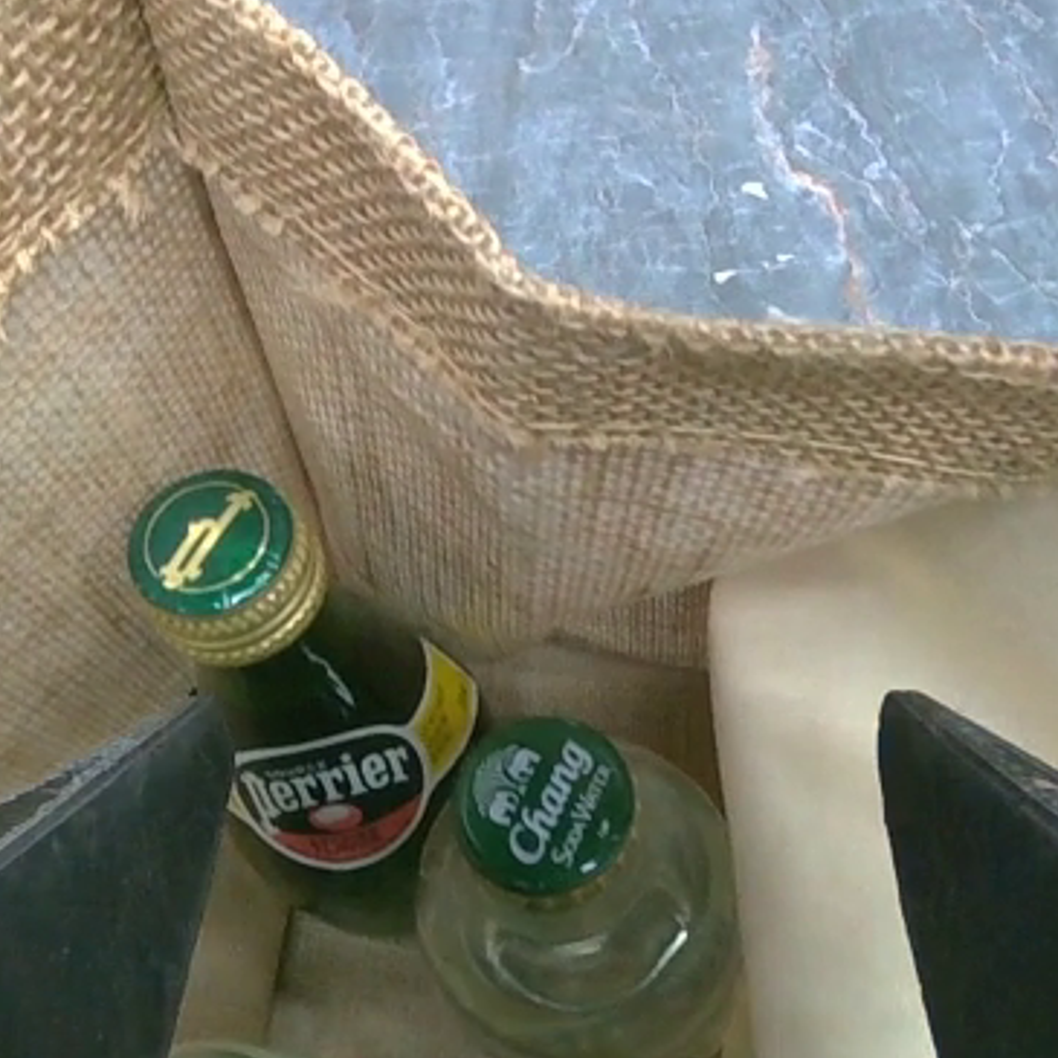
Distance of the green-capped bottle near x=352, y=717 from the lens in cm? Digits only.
20.0
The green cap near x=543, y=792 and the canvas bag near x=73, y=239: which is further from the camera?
green cap
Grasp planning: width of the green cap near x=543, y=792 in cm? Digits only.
2.5
